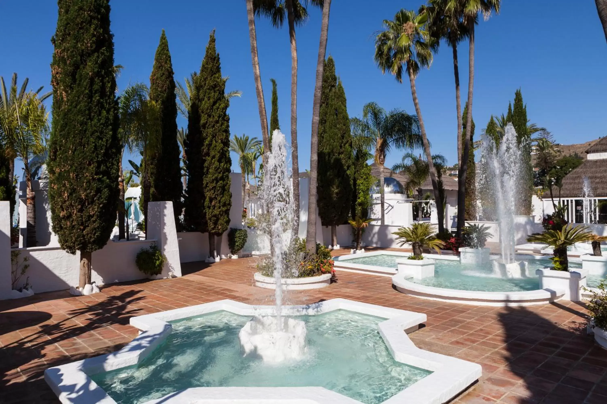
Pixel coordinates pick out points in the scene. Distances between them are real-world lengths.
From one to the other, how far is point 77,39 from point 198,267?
760 centimetres

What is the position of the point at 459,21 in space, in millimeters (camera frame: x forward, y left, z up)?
(17094, -6632, 7717)

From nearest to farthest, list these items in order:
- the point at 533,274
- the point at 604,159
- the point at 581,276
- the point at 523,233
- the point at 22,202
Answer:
the point at 581,276
the point at 533,274
the point at 22,202
the point at 523,233
the point at 604,159

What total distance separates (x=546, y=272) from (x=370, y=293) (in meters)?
3.75

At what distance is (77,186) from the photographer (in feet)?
30.5

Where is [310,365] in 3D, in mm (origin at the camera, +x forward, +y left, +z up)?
(5039, -90, -2059)

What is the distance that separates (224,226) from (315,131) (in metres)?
5.55

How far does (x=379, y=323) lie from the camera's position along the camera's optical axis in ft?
20.6

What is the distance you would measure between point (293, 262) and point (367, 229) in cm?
1010

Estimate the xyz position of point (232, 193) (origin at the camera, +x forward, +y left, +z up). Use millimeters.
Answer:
(15961, 2828, 358)

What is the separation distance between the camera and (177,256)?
12.0 m

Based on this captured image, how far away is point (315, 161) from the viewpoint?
11.4 m

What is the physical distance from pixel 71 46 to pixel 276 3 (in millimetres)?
7523

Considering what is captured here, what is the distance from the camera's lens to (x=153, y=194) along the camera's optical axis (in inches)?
570

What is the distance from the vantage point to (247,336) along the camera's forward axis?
216 inches

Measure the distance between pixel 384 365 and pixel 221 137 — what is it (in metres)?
11.6

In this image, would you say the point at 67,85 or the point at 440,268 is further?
the point at 440,268

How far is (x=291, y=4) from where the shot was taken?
12.6 metres

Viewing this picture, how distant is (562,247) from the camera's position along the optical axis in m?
8.63

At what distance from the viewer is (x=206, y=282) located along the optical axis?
11.0m

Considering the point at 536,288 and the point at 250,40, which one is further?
the point at 250,40

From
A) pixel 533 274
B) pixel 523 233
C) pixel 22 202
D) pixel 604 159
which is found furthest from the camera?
pixel 604 159
